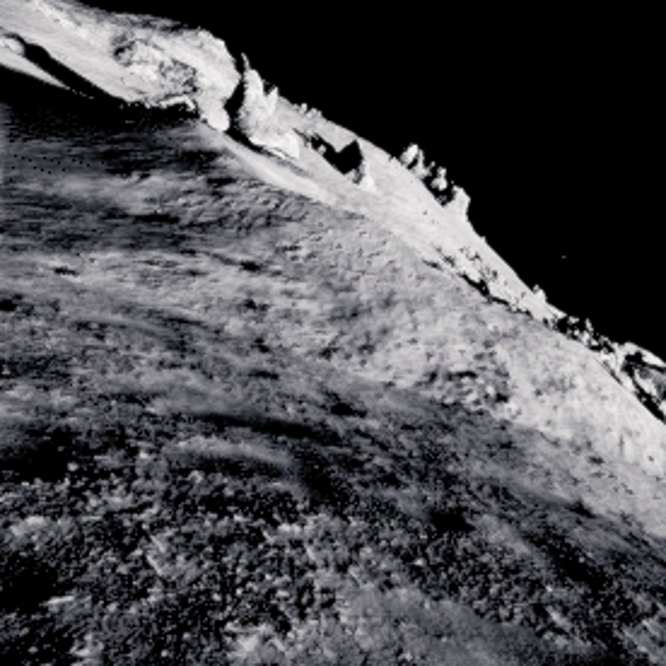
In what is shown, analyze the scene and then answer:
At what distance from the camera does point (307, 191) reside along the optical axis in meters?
33.7

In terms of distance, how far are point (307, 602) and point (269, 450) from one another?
275 centimetres

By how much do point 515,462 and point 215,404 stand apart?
16.3 feet

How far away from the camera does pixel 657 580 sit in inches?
275

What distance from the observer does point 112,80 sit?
40.7 m

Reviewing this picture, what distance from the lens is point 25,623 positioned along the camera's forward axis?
8.90ft

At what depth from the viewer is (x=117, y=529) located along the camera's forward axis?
12.3 feet

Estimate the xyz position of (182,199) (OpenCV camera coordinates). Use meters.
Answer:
(-3.52, -3.23, 18.10)

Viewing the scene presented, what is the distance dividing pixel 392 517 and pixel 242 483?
3.94 feet

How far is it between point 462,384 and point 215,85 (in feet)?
128

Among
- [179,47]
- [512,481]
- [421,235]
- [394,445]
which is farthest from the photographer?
[421,235]

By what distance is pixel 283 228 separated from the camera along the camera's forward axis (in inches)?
751

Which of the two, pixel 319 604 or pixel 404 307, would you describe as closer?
pixel 319 604

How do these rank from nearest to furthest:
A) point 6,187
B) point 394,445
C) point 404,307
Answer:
point 394,445 → point 6,187 → point 404,307

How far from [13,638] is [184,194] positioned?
16581mm

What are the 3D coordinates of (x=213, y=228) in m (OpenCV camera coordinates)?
(-2.66, -2.44, 17.36)

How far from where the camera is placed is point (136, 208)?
1666 cm

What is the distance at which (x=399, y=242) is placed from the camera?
2297cm

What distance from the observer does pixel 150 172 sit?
63.0 ft

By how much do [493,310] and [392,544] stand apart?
1819cm

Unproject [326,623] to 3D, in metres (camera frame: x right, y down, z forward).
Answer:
(-0.02, 1.24, 3.57)

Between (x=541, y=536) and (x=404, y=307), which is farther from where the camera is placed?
(x=404, y=307)

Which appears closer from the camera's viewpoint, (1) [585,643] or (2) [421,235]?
(1) [585,643]
